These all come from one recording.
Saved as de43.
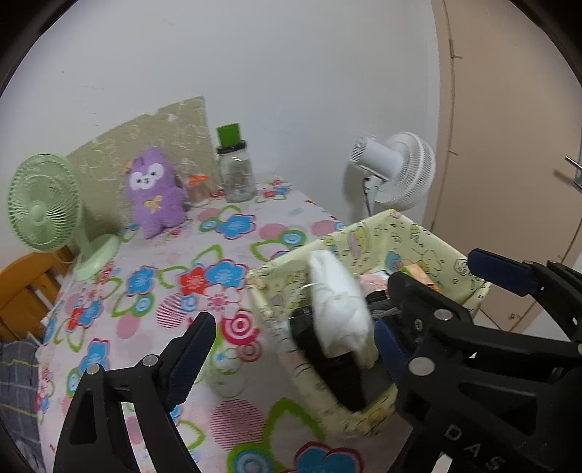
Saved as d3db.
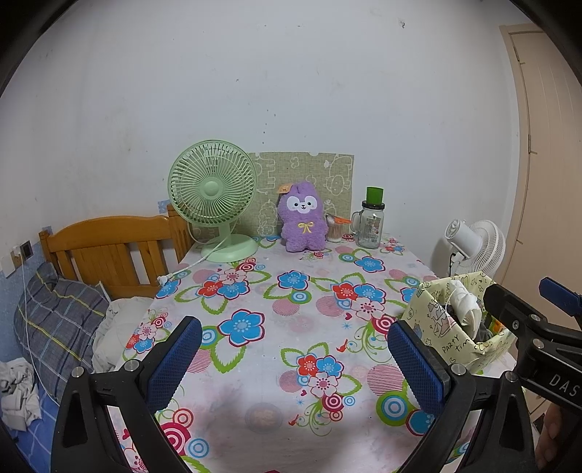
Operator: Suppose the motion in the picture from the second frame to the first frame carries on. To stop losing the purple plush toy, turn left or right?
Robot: left
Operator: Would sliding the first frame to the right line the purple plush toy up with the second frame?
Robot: yes
